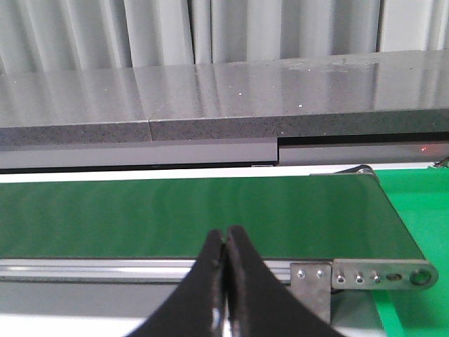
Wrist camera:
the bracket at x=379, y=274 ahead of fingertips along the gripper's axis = 13.3 centimeters.
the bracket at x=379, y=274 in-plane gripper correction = Right 12.2 centimeters and down 11.3 centimeters.
